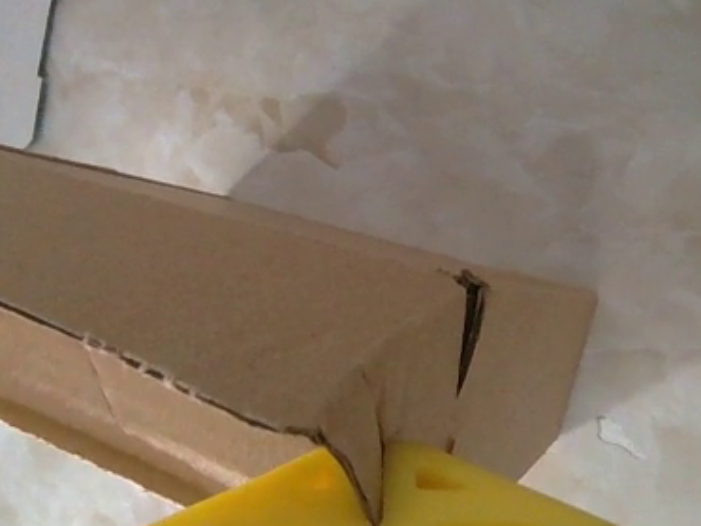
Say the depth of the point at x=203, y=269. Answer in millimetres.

Around 99mm.

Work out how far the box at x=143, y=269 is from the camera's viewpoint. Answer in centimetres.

Around 9.9cm.

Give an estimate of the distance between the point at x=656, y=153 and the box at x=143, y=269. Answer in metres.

Around 0.194m.

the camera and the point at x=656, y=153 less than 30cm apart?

Yes.

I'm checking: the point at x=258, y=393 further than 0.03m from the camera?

Yes.

